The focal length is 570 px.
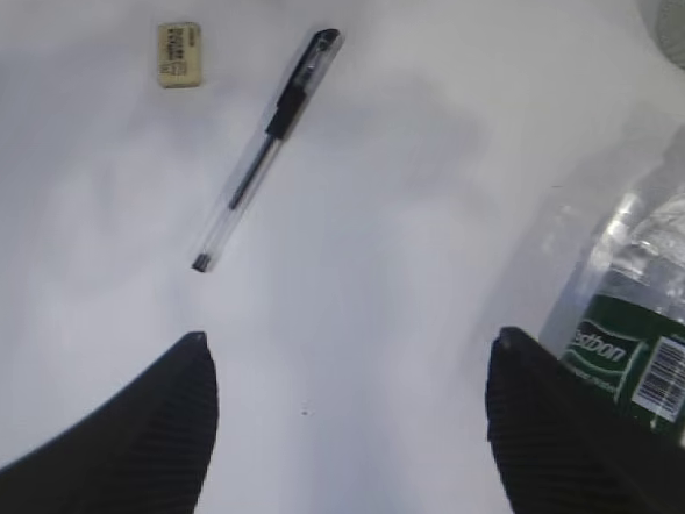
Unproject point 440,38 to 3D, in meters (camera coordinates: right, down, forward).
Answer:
(0.055, -0.123, 0.317)

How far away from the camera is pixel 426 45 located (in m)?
0.32

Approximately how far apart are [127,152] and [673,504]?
313 millimetres

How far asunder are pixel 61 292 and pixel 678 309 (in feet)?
1.01

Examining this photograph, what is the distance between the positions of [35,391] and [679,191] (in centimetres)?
35.1

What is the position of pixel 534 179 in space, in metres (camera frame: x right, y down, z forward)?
(0.106, -0.043, 0.312)

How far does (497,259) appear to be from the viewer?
12.22 inches

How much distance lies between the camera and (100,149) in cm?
32.1

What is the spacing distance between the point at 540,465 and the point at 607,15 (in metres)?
0.30

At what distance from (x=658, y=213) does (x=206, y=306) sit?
23.7 cm

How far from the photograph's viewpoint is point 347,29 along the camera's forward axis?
31.9 centimetres

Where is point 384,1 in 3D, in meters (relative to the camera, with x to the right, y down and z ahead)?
(0.024, -0.146, 0.319)

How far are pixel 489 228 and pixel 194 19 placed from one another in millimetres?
204

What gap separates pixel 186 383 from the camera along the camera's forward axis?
10.1cm

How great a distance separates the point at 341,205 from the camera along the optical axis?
31.4cm

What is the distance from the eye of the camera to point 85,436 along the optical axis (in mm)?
82

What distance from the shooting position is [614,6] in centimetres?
31.4

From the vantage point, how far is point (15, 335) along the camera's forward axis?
1.043ft
